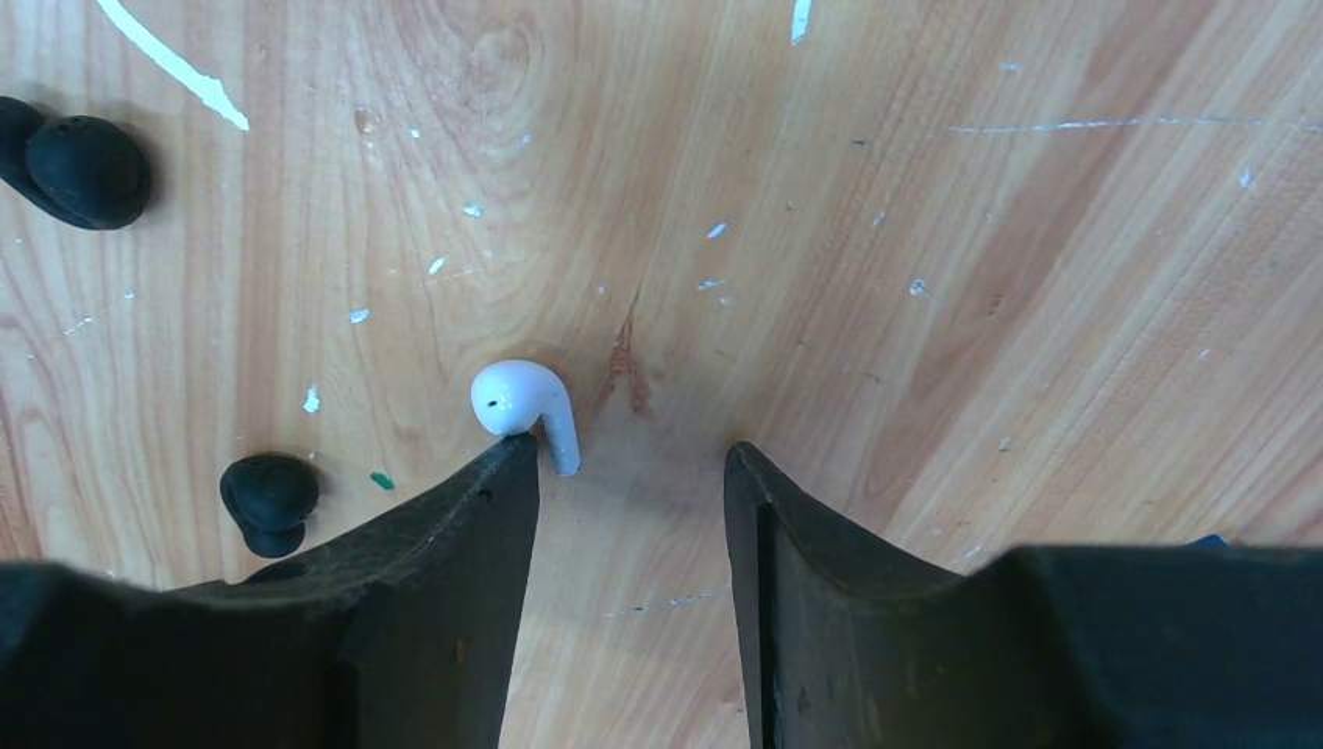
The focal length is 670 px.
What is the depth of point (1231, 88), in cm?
10.8
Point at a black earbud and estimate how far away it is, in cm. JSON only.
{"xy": [75, 167], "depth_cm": 10.9}
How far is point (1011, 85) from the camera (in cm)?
10.9
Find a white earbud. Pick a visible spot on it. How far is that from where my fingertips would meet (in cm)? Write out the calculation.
Where the fingertips would meet: pixel (628, 452), depth ≈ 14.9 cm
White earbud: pixel (517, 394), depth ≈ 13.9 cm
Forward = object depth - fingertip depth = 13.9 - 14.9 = -1.0 cm
Right of the fingertips ≈ -2.3 cm
Down from the fingertips ≈ -1.3 cm
Distance = √(forward² + right² + down²) = √((-1.0)² + (-2.3)² + (-1.3)²) = 2.8 cm
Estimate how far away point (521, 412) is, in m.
0.14
